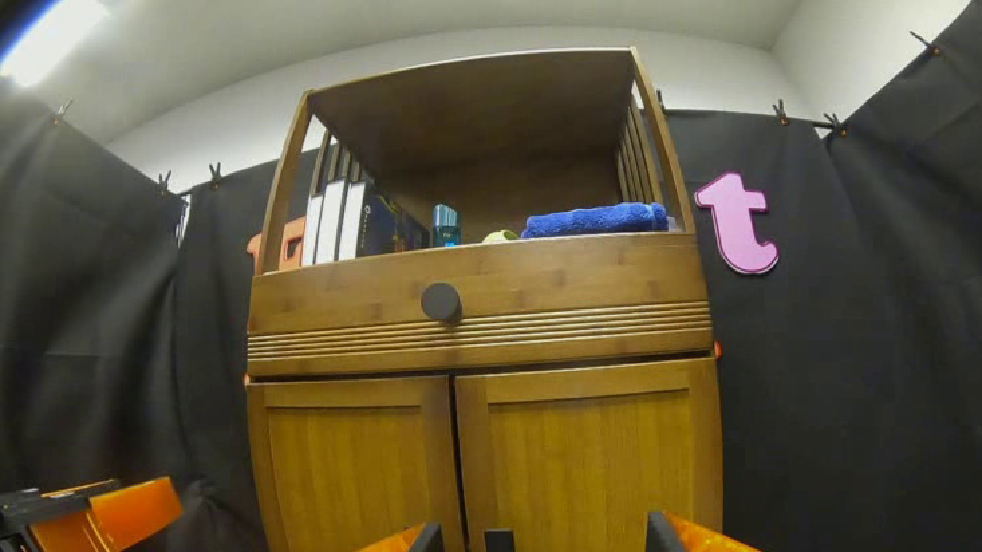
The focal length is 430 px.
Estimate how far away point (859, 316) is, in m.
0.84
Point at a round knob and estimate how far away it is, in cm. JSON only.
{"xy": [441, 302], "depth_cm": 43.0}
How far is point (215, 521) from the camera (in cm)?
83.1
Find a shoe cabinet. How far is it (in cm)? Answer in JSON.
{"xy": [484, 383], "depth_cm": 44.6}
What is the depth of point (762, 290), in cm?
88.4
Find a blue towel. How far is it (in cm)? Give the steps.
Position in the image: (598, 220)
Endpoints: (526, 224), (668, 215)
Size in pixels = √((668 - 526)² + (224 - 215)²) = 142 px
Physical size ≈ 18.0 cm
Distance = focal length × physical size / size in pixels = 430 × 18.0 / 142 = 54.5 cm
